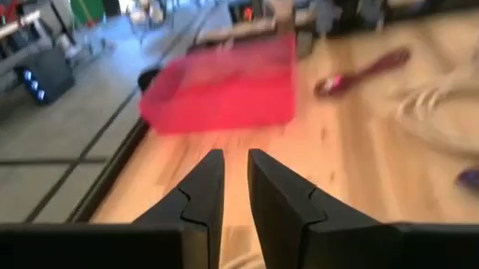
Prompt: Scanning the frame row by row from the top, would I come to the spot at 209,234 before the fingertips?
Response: No.

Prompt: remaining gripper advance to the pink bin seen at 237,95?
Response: Approximately 0.317 m.

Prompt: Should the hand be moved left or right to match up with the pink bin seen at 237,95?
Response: Right, judging by the image.

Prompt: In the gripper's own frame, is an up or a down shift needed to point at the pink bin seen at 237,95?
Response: You'd move down.

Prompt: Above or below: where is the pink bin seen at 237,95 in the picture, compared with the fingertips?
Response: In the picture, the pink bin seen at 237,95 is above the fingertips.

